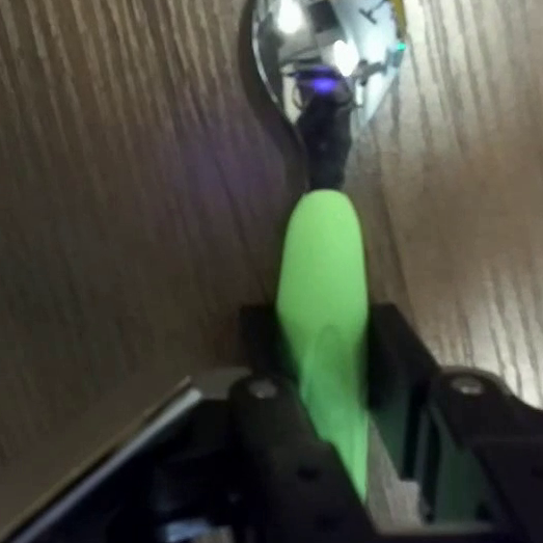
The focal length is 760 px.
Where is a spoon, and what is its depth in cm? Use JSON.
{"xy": [329, 14], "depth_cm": 15.4}
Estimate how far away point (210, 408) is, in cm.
12.0
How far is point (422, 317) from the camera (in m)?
0.179
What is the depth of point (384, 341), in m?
0.146
